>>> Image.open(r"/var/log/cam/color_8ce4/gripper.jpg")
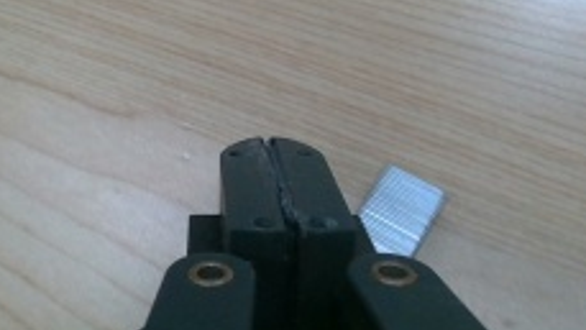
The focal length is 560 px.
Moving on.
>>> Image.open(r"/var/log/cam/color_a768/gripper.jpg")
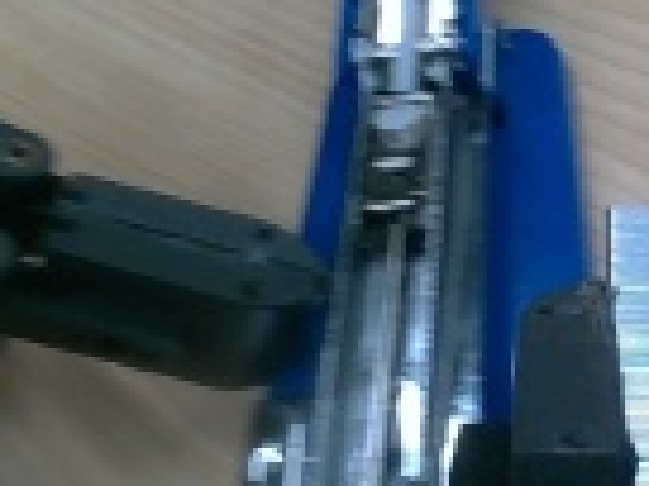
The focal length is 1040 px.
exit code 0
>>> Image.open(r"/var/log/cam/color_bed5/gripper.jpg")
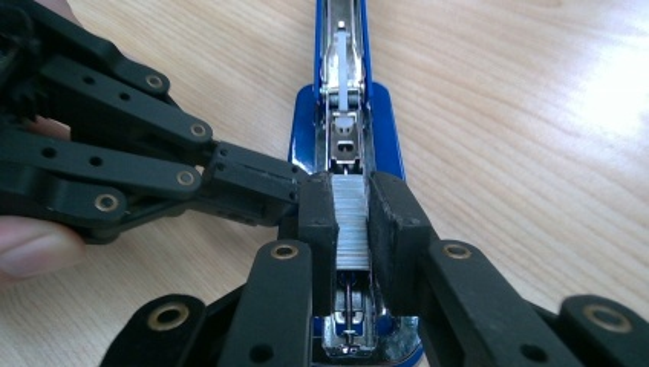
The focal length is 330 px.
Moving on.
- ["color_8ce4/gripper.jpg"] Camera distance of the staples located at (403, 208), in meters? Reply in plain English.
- The depth is 0.110 m.
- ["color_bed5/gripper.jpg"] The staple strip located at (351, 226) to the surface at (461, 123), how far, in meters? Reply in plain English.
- Around 0.106 m, point to point.
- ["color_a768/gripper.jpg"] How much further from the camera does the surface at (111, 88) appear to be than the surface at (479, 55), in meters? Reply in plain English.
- About 0.074 m further away.
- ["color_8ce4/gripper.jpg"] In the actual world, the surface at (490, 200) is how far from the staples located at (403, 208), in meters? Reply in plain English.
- About 0.019 m, straight-line.
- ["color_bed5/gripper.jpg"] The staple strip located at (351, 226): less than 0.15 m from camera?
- yep
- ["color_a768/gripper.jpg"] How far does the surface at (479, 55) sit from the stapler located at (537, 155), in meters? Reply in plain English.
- The distance is about 0.020 m.
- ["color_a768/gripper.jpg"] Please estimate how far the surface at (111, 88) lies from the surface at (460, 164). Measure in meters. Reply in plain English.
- Around 0.114 m.
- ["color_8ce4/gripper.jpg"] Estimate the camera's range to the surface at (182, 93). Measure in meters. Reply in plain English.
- 0.129 m from the camera.
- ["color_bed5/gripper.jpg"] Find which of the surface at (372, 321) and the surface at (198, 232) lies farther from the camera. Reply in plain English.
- The surface at (198, 232), it's more distant.
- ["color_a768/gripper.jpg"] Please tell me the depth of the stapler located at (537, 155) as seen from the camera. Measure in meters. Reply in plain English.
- Close to 0.188 m.
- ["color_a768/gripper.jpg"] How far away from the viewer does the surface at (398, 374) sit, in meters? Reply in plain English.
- Maybe 0.152 m.
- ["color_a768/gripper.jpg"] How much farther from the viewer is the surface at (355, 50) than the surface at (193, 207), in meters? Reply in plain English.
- 0.026 m more distance.
